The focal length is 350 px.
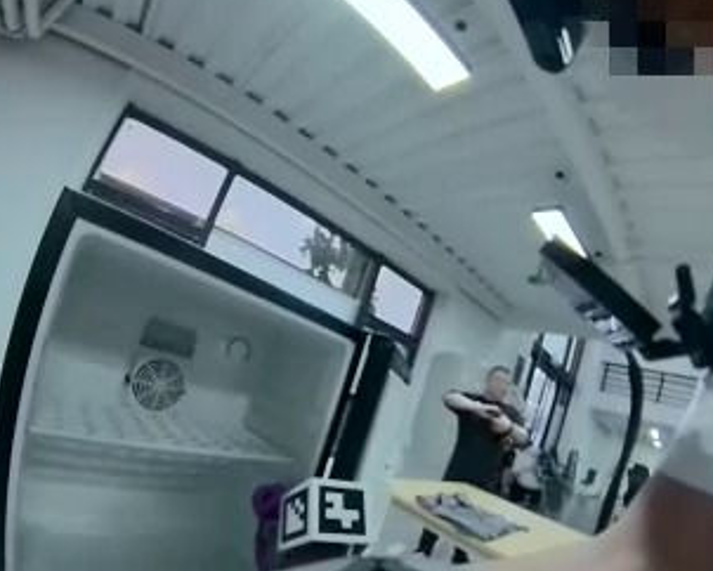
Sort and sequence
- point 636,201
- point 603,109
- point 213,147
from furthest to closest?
1. point 213,147
2. point 636,201
3. point 603,109

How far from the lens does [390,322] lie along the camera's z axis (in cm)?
360.4

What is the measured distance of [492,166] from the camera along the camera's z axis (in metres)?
2.274

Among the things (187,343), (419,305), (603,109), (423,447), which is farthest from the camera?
(419,305)

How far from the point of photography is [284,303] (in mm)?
388

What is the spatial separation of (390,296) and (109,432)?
336.6cm

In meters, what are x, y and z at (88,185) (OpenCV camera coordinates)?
(-1.663, -0.726, 2.046)

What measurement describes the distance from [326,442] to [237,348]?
21.4 cm

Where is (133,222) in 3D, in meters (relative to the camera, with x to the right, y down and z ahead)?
(-0.185, -0.061, 0.284)

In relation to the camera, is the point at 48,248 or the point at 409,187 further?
the point at 409,187

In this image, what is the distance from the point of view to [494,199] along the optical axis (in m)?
2.574

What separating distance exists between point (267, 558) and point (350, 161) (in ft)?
9.028

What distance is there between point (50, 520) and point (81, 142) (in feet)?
7.872

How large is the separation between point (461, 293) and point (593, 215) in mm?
1758

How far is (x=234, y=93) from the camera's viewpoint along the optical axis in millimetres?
2343

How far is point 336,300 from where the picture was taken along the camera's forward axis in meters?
3.237

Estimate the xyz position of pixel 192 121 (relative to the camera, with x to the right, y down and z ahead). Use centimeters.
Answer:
(-109.9, -116.9, 239.0)

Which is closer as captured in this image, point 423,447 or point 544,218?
point 544,218

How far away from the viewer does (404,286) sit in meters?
3.737

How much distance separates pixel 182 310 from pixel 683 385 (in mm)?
5497

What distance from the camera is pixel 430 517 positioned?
41.58 inches

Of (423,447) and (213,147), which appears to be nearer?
(213,147)

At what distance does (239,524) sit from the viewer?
467 mm
